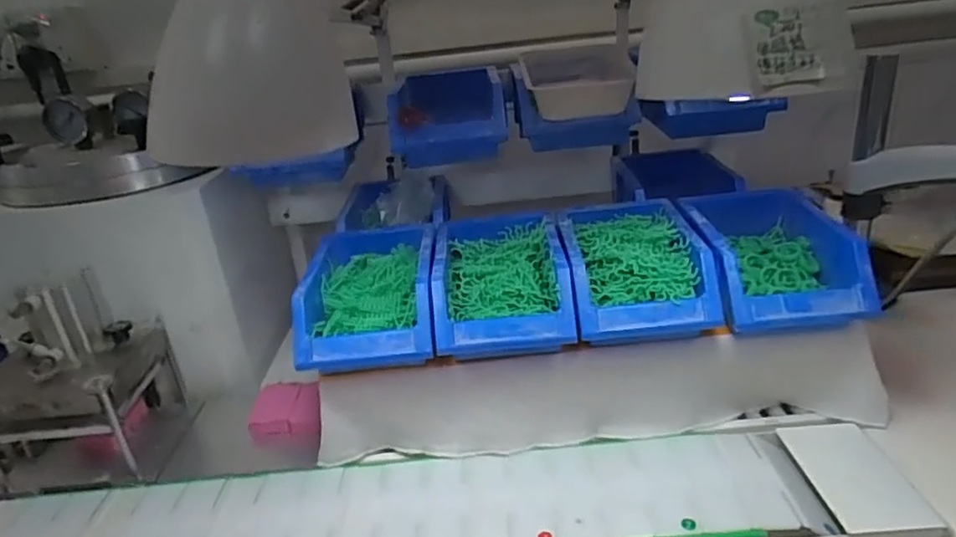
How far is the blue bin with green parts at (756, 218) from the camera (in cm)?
61.0
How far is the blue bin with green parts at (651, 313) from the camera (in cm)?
61.7
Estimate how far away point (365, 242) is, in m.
0.588
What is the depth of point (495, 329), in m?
0.586
